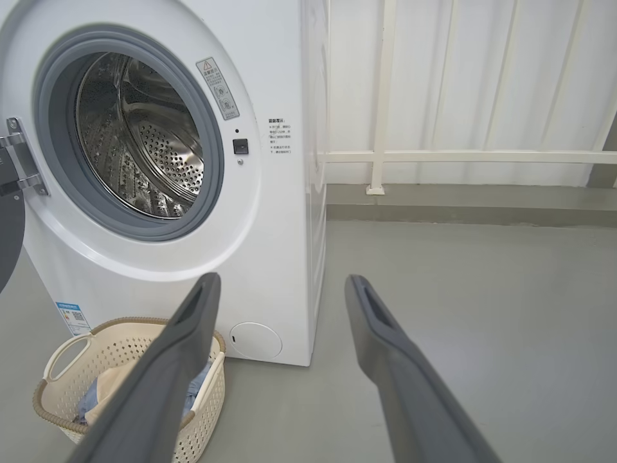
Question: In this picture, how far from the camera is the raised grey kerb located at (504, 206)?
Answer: 47.1 inches

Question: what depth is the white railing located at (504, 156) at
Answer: 47.5 inches

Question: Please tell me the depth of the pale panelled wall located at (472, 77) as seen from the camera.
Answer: 44.9 inches

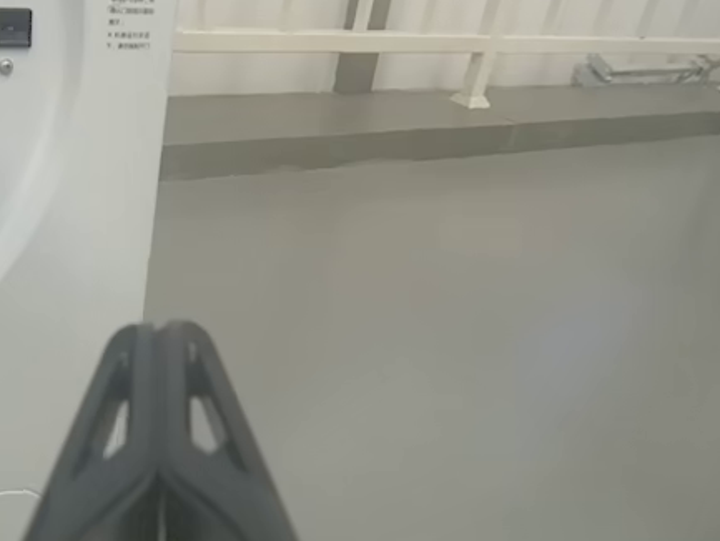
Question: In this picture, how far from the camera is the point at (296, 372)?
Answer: 38.6 inches

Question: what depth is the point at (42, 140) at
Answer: 17.5 inches

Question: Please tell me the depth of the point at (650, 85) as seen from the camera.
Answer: 80.6 inches

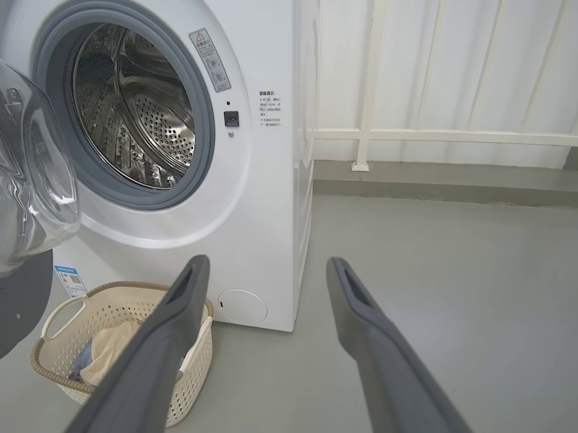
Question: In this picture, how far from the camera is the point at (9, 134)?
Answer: 11.0 inches

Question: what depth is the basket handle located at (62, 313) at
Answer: 19.8 inches

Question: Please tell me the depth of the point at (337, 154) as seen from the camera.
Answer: 52.6 inches

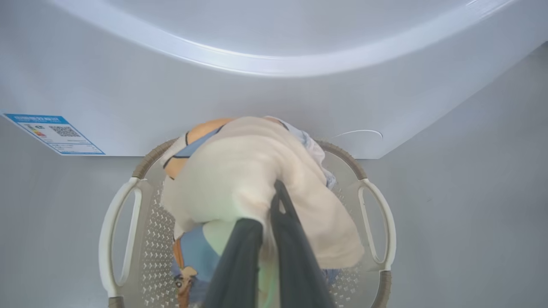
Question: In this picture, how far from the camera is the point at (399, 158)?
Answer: 18.1 inches

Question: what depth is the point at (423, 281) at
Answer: 13.9 inches

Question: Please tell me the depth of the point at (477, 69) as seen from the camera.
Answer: 8.3 inches

